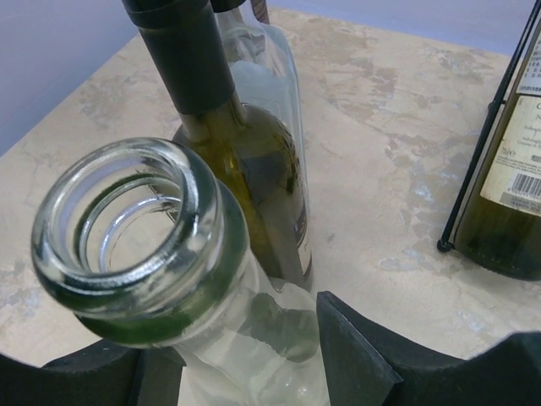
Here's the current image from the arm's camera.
Operator: From the camera's point of view, is the surface at x=8, y=210 or the surface at x=23, y=309 farther away? Answer in a sentence.
Robot: Looking at the surface at x=23, y=309 and the surface at x=8, y=210, the one further back is the surface at x=8, y=210.
Operator: I'm trying to tell which is farther from the camera, the surface at x=367, y=35 or the surface at x=59, y=200. Answer in a sentence.
Robot: Between the surface at x=367, y=35 and the surface at x=59, y=200, the more distant from the lens is the surface at x=367, y=35.
Operator: Depth to the surface at x=481, y=78, please. In m, please. No need to be exact. Answer in a sentence.
Robot: The photo places the surface at x=481, y=78 at a depth of 0.46 meters.
Operator: What is the distance between the camera and the surface at x=105, y=324 (m)? No need to be exact. Answer in a sentence.
Robot: The estimated depth of the surface at x=105, y=324 from the camera is 0.06 meters.
Operator: Estimate the real-world distance between the surface at x=57, y=231 and the surface at x=8, y=210. In m, please. No need to be exact. Answer in a sentence.
Robot: The 3D distance between the surface at x=57, y=231 and the surface at x=8, y=210 comes to 0.49 meters.
Operator: Find the distance between the surface at x=57, y=231 and the camera. In m, please. No need to be exact. Answer in a sentence.
Robot: From where the picture was taken, the surface at x=57, y=231 is about 0.07 meters away.
